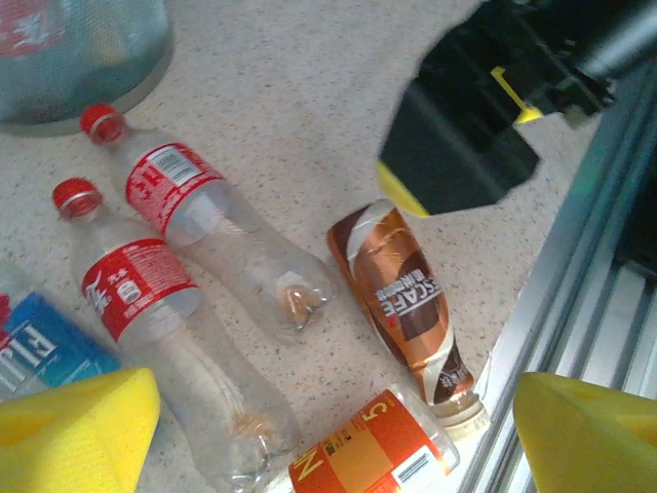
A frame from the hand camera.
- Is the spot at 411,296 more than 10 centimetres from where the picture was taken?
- Yes
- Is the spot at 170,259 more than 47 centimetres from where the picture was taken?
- No
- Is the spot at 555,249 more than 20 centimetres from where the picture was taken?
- Yes
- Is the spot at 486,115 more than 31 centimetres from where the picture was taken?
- No
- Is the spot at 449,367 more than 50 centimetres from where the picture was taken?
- No
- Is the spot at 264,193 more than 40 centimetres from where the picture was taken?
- No
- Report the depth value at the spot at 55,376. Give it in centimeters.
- The spot at 55,376 sits about 23.0 centimetres away.
